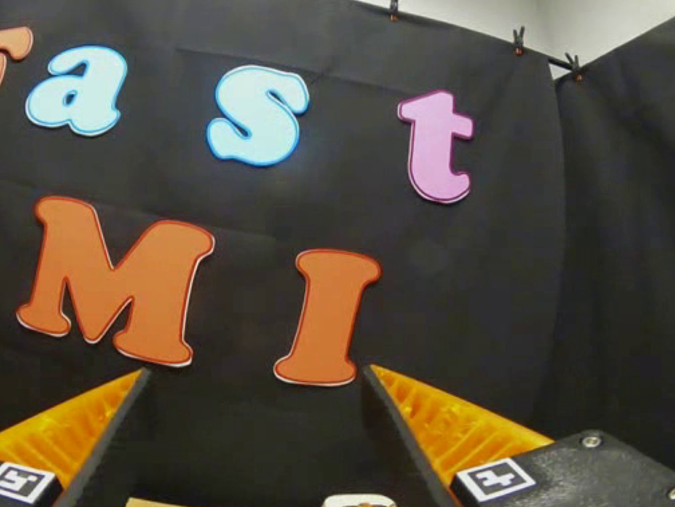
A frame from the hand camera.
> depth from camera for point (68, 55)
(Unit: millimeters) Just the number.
722
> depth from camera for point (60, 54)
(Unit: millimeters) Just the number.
721
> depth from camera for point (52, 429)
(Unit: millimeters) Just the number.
96
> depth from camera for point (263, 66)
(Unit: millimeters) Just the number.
829
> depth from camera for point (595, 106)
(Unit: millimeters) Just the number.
913
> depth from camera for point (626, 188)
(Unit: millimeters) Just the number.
810
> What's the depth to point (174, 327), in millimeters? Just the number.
749
